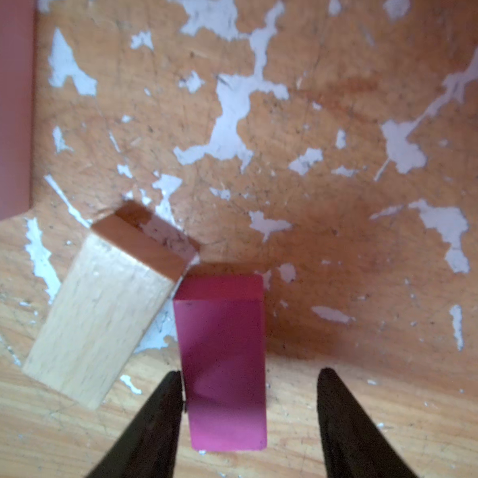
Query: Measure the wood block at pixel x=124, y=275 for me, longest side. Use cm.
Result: 6.2 centimeters
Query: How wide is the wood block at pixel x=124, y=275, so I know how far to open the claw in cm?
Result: 2.8 centimeters
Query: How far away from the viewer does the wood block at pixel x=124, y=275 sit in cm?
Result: 8.2 centimeters
